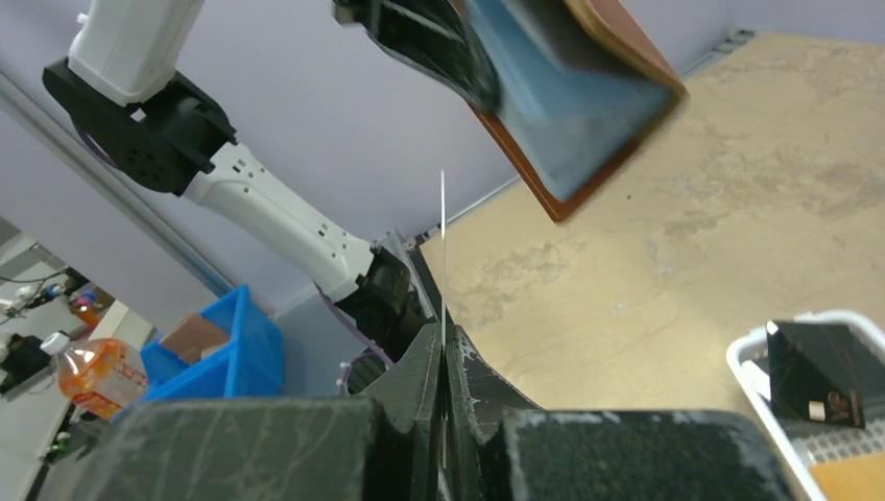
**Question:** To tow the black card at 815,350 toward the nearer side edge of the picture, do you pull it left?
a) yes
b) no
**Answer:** b)

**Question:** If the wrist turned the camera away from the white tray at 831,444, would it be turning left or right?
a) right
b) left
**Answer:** b)

